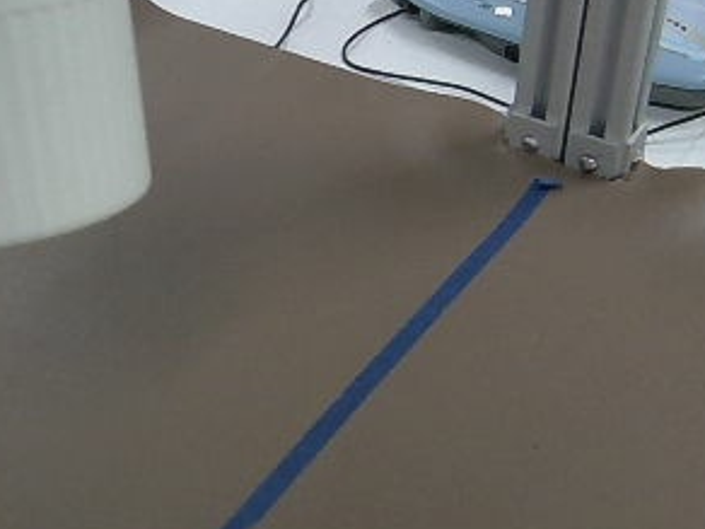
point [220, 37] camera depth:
74.2 cm
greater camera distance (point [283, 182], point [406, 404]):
Point [283, 182]
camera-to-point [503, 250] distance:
56.9 cm
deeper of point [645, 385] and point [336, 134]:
Point [336, 134]
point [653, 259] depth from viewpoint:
56.7 cm
